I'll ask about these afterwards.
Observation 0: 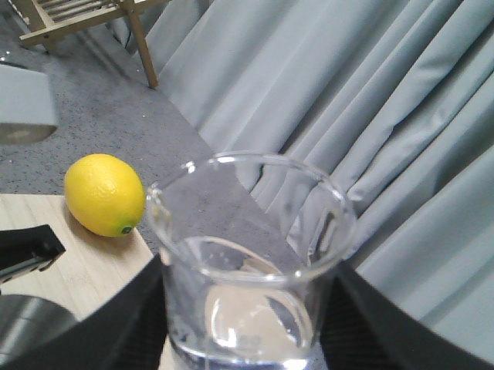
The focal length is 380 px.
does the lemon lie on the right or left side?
Left.
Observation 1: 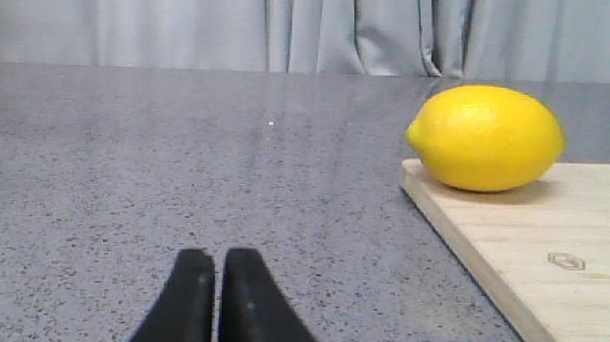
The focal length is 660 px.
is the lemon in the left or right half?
Right.
